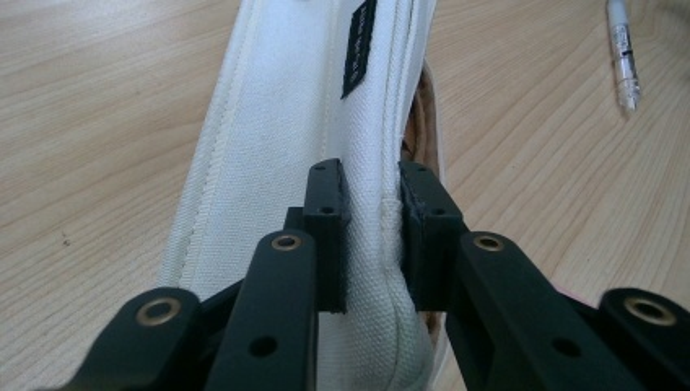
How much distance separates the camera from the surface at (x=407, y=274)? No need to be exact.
4 in
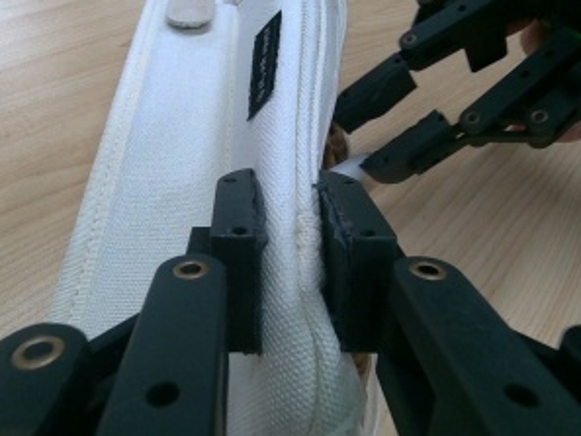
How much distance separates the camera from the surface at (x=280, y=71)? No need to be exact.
6 in
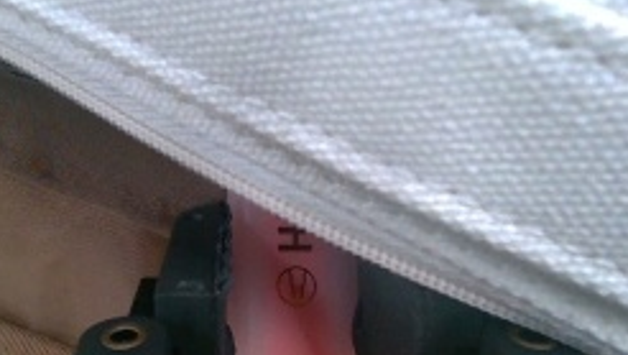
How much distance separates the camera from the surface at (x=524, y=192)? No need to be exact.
3 in
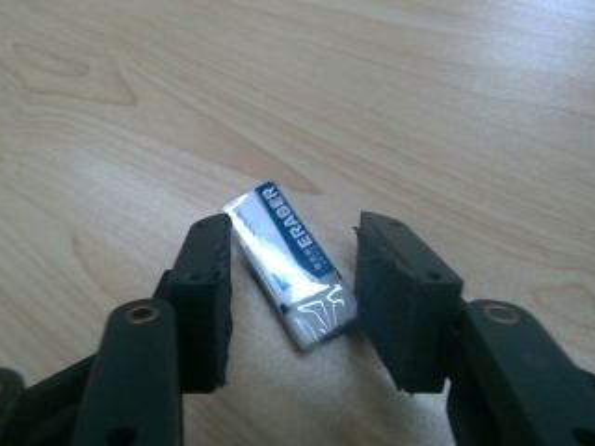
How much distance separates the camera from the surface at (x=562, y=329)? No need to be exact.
4 in
